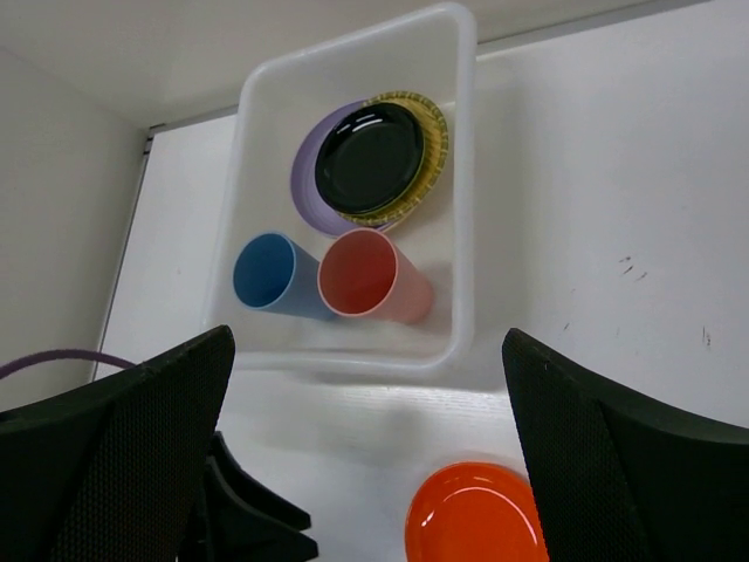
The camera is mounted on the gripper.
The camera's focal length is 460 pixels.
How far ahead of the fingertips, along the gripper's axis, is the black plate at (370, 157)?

16 in.

